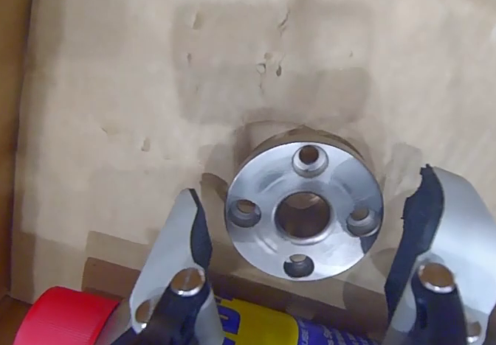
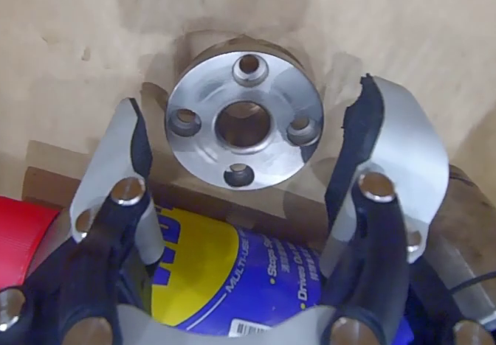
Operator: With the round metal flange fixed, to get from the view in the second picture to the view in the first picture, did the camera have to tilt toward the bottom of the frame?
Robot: No.
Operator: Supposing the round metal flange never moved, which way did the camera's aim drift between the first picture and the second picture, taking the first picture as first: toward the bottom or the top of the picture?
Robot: The bottom.
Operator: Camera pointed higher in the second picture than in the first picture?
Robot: No.
